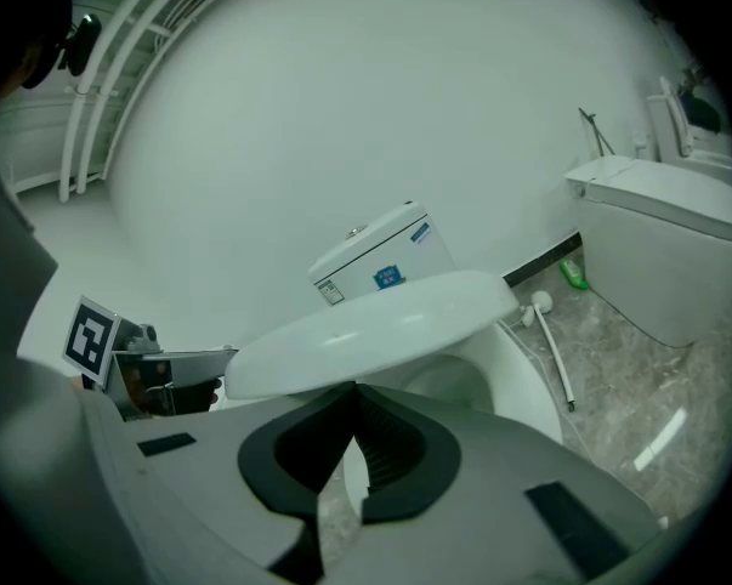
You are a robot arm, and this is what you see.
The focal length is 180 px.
Operator: So how far away from us is the spot at column 328, row 193 in this picture (centimetres)? Round it. Leave out the unit.
Robot: 72
Operator: Of the spot at column 380, row 222 and the spot at column 304, row 182, which has the smaller depth?
Robot: spot at column 380, row 222
Operator: Is it the spot at column 450, row 197 or the spot at column 245, row 301 that's closer to the camera?
Robot: spot at column 450, row 197
Operator: How much is the distance from the spot at column 304, row 182 to the spot at column 328, row 193 (centimetres)? Round it. Leave out the unit.
Robot: 12
